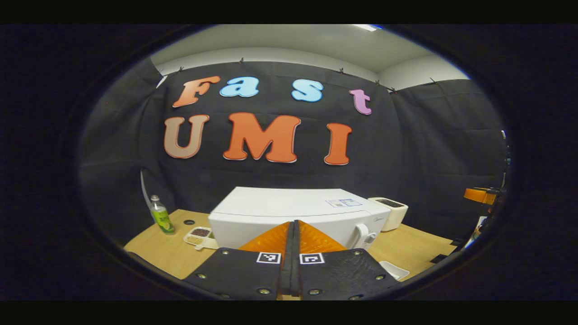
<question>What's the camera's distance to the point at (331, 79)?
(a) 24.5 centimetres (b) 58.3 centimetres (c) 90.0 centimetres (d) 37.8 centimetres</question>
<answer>c</answer>
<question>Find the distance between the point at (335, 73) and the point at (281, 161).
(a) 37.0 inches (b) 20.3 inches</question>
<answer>a</answer>
